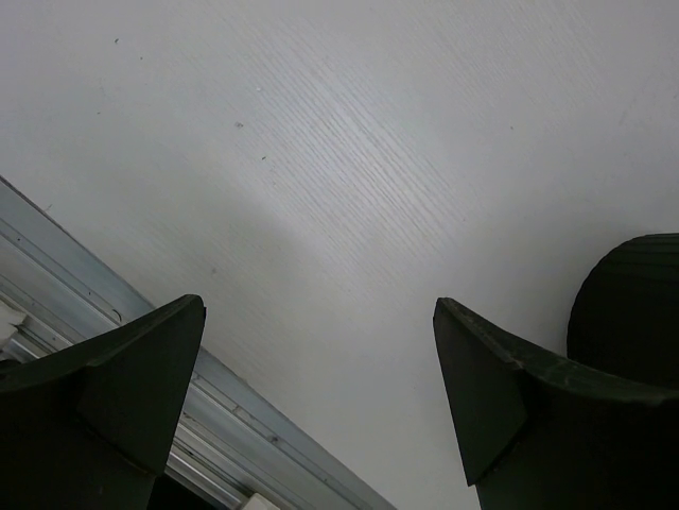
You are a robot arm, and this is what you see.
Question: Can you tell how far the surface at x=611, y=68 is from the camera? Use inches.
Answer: I'd say 13.9 inches.

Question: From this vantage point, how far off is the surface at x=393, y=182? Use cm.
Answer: 32.1 centimetres, roughly.

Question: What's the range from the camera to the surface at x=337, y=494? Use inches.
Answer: The depth is 13.4 inches.

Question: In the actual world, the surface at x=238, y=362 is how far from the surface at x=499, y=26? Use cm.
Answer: Best guess: 33.0 centimetres.

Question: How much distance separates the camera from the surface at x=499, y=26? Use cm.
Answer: It's about 32.6 centimetres away.

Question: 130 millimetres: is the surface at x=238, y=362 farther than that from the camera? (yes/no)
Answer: Yes.

